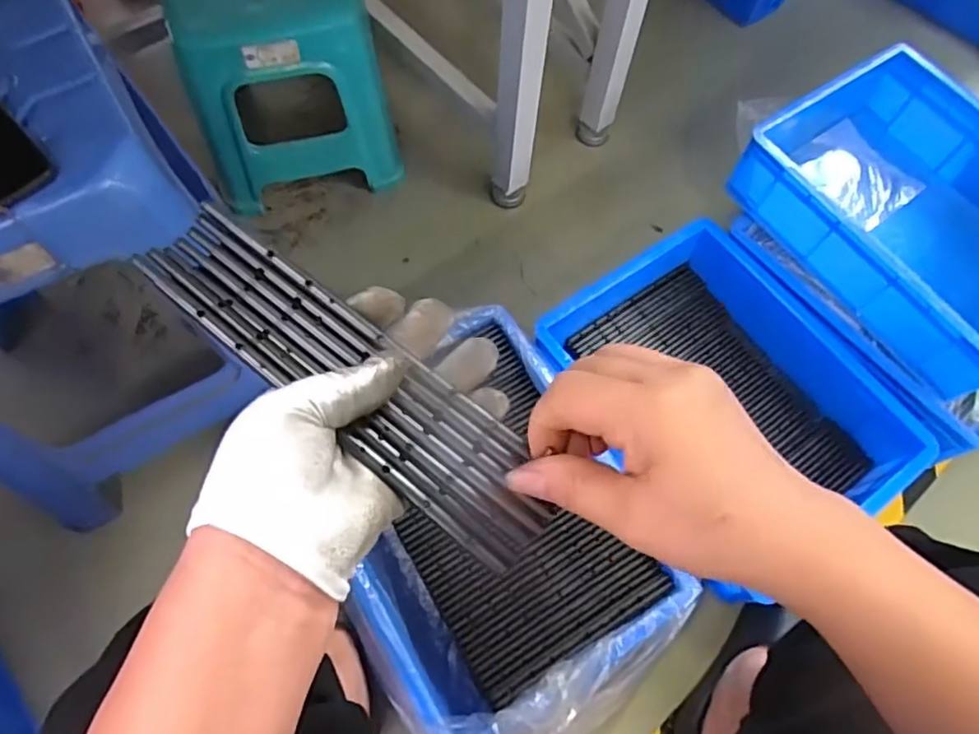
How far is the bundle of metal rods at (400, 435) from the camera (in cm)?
29.8
